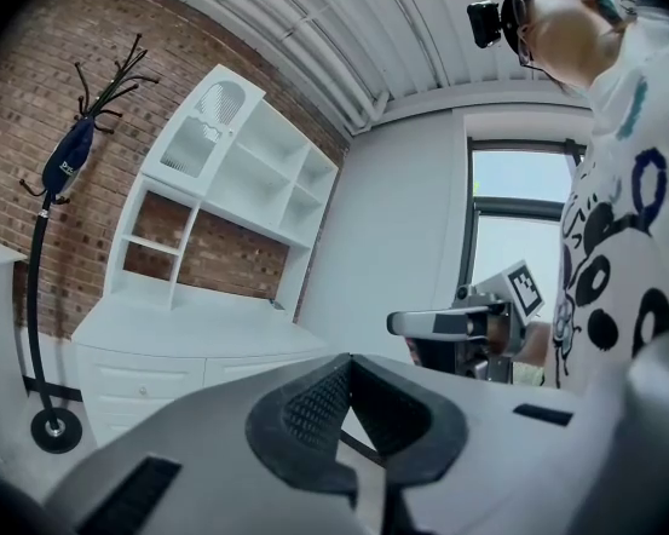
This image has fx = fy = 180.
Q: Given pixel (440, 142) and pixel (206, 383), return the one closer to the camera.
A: pixel (206, 383)
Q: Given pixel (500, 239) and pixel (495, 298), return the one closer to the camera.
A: pixel (495, 298)
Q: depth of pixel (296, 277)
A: 121.8cm
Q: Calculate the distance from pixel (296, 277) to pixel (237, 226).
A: 51.0cm
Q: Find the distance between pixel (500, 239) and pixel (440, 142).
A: 84.6cm
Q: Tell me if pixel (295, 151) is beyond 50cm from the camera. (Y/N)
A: Y
